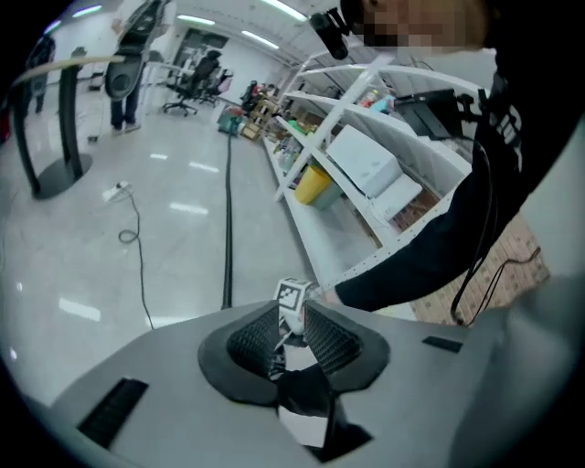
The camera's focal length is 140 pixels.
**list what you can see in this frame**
White shelving with assorted items, a yellow container, office chairs, a round-based table, cables on a shiny floor, people and the gripper jaws.

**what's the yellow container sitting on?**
a white shelf

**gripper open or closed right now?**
partly open

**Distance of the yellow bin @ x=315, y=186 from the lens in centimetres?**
108.5 cm

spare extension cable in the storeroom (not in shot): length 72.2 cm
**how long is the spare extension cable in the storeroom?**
72.2 cm

